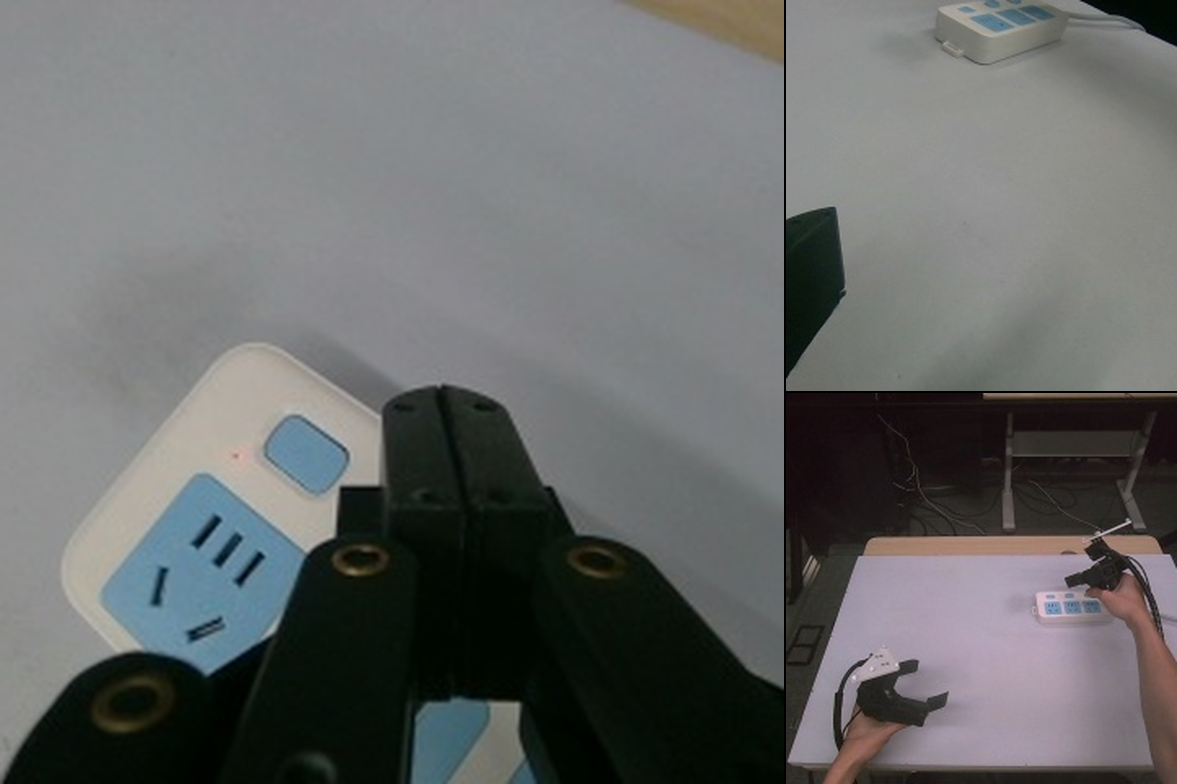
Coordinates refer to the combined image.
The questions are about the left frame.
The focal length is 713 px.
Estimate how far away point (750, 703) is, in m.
0.05
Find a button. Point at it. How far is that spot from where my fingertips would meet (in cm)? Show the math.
Where the fingertips would meet: pixel (420, 432), depth ≈ 11.2 cm
Button: pixel (308, 452), depth ≈ 14.7 cm
Ahead = object depth - fingertip depth = 14.7 - 11.2 = 3.5 cm
Right of the fingertips ≈ -2.0 cm
Down from the fingertips ≈ 0.6 cm
Total distance = sqrt(ahead^2 + right^2 + down^2) = sqrt(3.5^2 + (-2.0)^2 + 0.6^2) = 4.1 cm
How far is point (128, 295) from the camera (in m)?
0.21
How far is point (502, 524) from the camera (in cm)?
7.6
